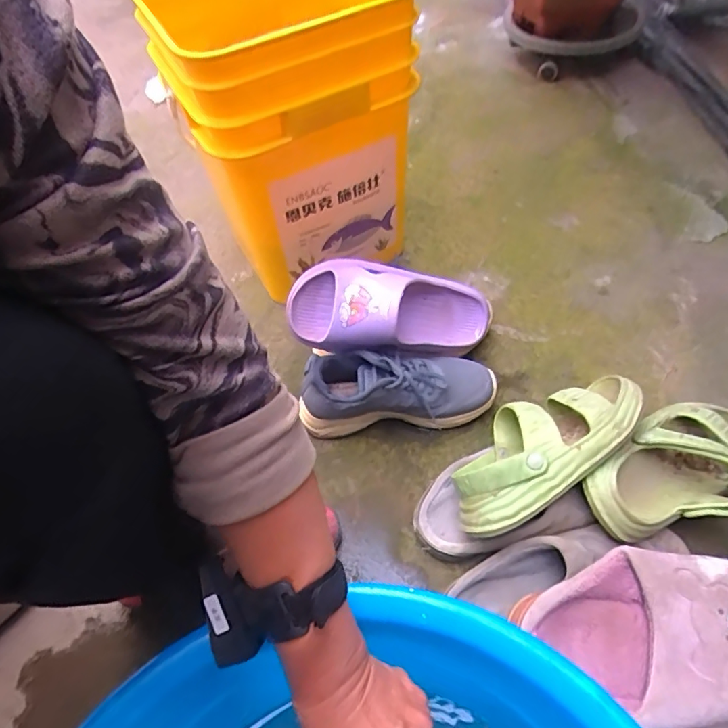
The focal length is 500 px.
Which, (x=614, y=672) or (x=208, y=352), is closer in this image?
(x=208, y=352)

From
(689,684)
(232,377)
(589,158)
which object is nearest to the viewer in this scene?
(232,377)

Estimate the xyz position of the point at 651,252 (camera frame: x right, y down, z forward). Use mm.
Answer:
(454, -177, 796)

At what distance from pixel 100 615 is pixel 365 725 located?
35.8cm

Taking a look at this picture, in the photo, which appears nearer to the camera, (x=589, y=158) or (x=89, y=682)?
(x=89, y=682)

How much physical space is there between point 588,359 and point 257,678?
545 mm

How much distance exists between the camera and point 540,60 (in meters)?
1.081

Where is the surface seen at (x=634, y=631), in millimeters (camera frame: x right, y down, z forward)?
(230, 227, 427)

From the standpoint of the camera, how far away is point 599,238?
2.688ft

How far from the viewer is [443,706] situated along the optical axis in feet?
1.393

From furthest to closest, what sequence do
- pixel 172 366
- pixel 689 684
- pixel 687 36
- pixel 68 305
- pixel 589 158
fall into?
1. pixel 687 36
2. pixel 589 158
3. pixel 689 684
4. pixel 172 366
5. pixel 68 305

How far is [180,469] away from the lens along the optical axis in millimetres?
287

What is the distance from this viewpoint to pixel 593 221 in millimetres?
873

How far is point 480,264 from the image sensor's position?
2.578 feet

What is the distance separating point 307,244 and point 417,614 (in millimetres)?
486

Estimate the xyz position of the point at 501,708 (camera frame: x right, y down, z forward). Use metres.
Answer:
(0.105, 0.263, 0.385)

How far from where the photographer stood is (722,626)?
0.420 metres

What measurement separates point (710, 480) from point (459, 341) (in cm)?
31.1

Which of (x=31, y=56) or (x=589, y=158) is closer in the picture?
(x=31, y=56)

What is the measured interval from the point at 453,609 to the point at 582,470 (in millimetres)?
206

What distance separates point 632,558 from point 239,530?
0.344 m

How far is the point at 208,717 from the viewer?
39.3cm

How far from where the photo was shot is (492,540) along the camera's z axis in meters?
0.517
